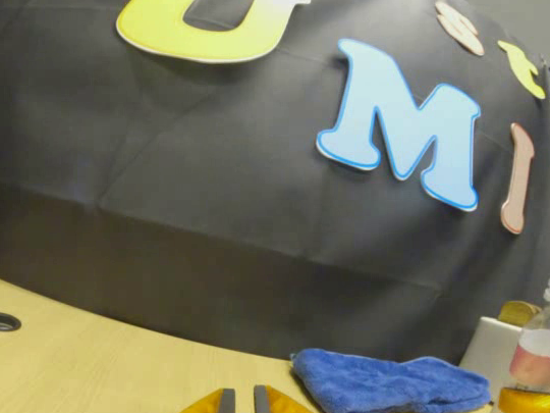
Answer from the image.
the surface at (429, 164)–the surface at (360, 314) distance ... 35.9 centimetres
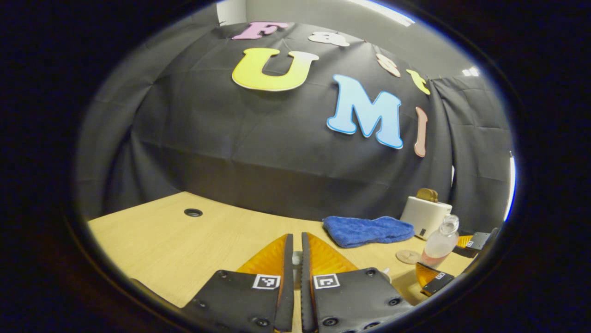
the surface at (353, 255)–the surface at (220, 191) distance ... 49.5 centimetres
